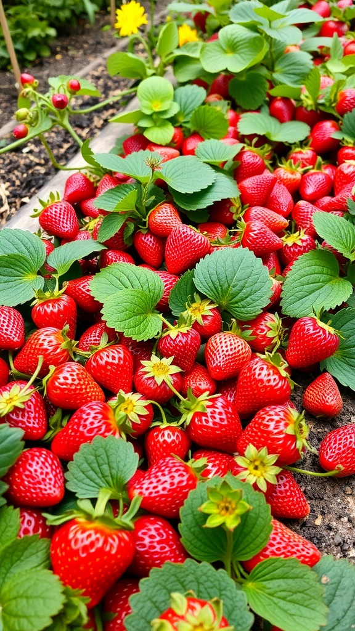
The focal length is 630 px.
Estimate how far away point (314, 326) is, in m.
0.40
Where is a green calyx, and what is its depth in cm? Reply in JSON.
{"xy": [224, 506], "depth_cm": 29.7}
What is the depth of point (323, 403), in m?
0.40
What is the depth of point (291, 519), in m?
0.36
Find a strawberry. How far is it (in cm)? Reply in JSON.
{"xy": [91, 556], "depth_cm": 27.8}
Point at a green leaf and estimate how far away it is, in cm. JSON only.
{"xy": [217, 535], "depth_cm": 30.4}
